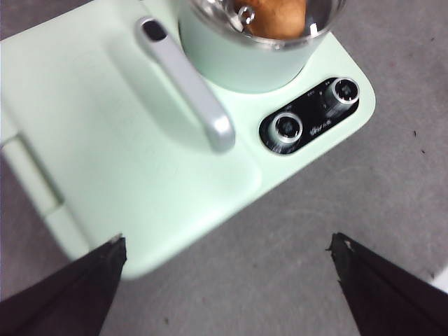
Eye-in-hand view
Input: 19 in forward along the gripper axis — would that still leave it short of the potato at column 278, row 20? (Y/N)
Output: N
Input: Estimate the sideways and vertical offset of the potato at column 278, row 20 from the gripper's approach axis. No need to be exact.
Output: Go 4 cm to the right and 10 cm up.
